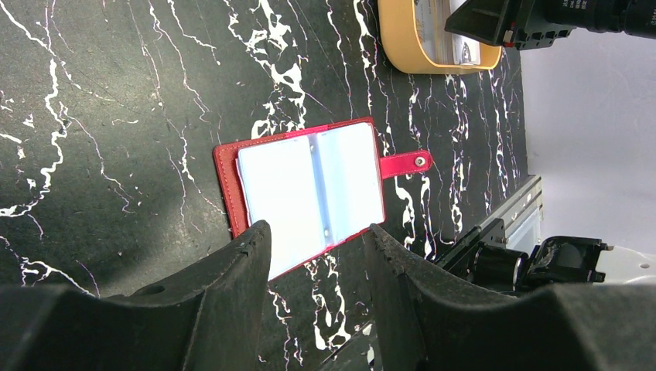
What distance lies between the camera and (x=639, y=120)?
1.651ft

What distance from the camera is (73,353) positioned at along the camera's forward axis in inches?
1.42

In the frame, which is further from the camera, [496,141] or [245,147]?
[496,141]

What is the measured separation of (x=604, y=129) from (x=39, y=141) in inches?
27.98

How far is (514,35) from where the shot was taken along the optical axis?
0.28 m

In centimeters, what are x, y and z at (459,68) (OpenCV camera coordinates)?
(14.1, -12.4, 34.3)

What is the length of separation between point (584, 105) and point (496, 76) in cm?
17.9

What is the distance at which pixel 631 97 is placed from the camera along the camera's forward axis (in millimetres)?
501

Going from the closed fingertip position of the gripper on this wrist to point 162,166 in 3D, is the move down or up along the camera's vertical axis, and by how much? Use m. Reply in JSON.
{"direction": "up", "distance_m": 0.031}

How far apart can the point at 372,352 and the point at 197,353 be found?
12.62 inches

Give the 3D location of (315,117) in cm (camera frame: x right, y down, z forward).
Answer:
(-0.6, -5.8, 27.4)

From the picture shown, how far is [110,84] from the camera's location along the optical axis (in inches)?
7.01

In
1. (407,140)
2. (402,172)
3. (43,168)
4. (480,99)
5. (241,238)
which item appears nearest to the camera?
(241,238)

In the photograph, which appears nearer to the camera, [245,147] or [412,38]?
[245,147]

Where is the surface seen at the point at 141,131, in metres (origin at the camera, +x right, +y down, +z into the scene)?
(-0.103, -0.033, 0.190)

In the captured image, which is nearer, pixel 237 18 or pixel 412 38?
pixel 237 18

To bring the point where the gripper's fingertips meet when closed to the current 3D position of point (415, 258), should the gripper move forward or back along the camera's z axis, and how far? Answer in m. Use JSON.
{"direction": "back", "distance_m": 0.049}

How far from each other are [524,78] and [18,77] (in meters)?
0.68

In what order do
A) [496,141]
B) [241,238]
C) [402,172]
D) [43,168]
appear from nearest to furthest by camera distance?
[241,238] < [43,168] < [402,172] < [496,141]

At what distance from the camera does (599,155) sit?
1.822 ft

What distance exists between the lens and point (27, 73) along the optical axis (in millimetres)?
156

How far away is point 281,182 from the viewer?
246mm

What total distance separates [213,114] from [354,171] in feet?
0.42

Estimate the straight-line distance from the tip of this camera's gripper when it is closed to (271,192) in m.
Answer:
0.10

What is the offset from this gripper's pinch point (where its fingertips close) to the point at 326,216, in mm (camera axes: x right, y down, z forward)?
(6, 5, 126)

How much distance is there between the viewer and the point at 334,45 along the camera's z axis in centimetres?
28.3

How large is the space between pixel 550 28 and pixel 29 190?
0.38 metres
